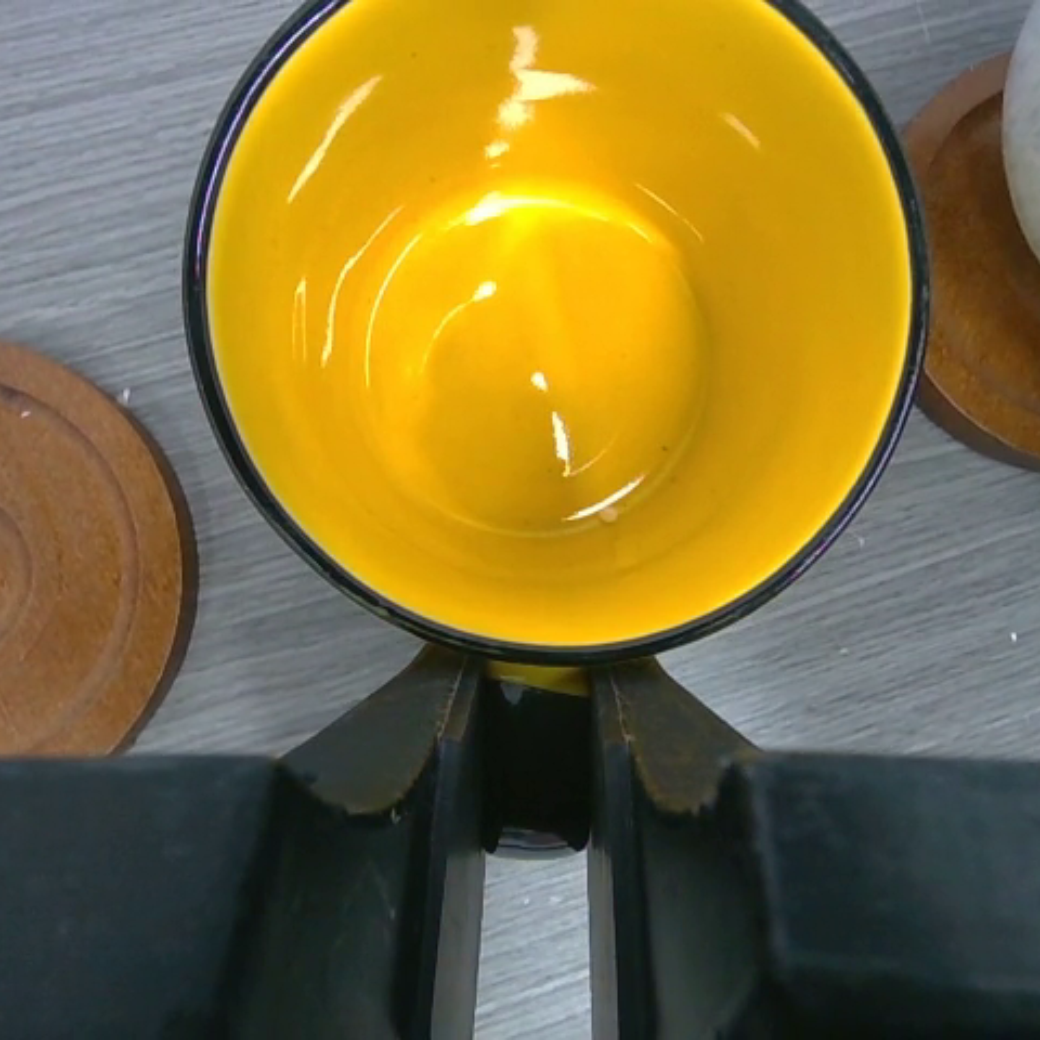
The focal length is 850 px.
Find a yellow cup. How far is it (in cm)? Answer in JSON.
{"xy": [555, 293], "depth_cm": 13.2}
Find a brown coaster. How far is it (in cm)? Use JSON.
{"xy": [1032, 380], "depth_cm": 20.6}
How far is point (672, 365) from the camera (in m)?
0.134
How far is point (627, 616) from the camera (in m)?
0.107
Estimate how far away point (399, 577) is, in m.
0.107
